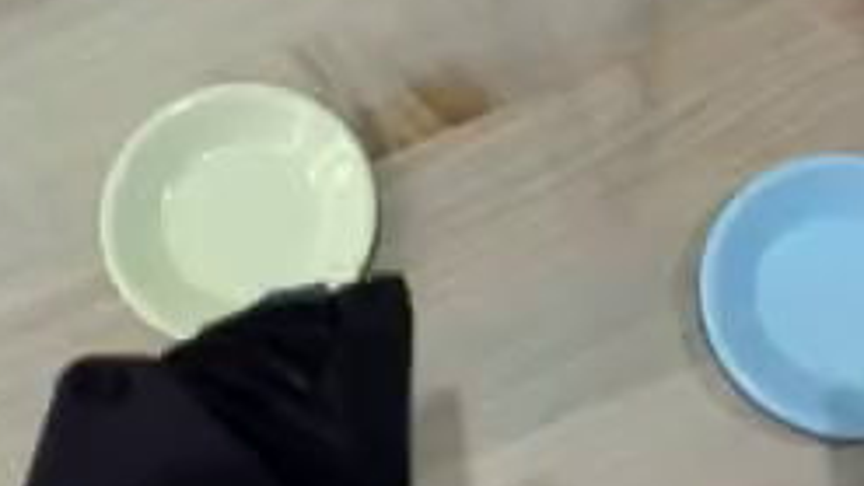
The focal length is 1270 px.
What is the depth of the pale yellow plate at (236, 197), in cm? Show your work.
Real size ≈ 7.9 cm
Edges: (103, 244), (365, 155)
Size in the image = √((365 - 103)² + (244 - 155)²) = 277 px
Depth = focal length · real size / size in the image = 1270 · 7.9 / 277 = 36.2 cm
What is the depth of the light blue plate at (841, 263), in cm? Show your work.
Real size ≈ 7.7 cm
Edges: (848, 159), (848, 438)
Size in the image = 438 - 159 = 279 px
Depth = focal length · real size / size in the image = 1270 · 7.7 / 279 = 35.1 cm
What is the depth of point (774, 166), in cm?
36.9
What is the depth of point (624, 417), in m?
0.351
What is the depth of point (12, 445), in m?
0.360
